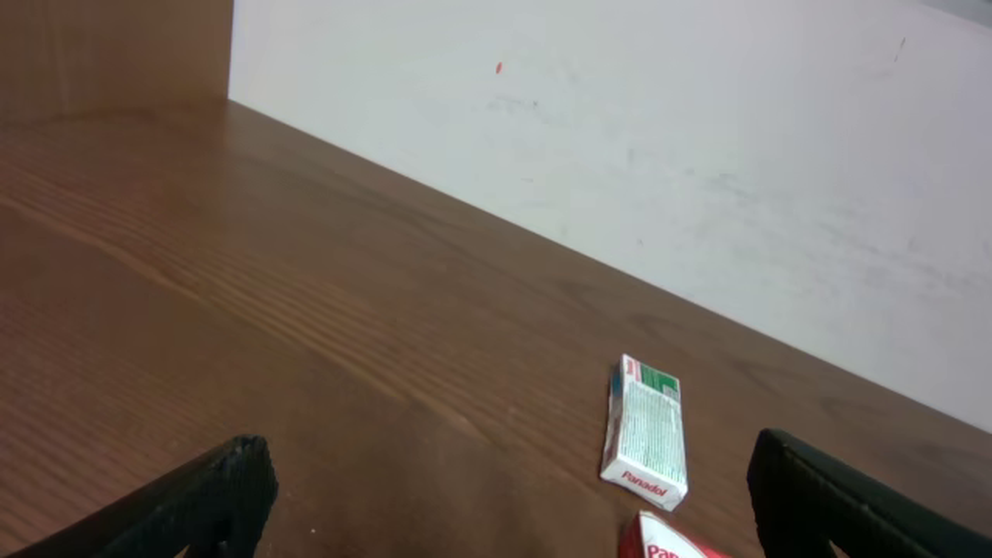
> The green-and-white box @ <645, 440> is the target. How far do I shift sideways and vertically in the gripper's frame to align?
3.8 inches right, 6.6 inches down
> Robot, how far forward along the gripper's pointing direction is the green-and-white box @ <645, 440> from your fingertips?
7.1 inches
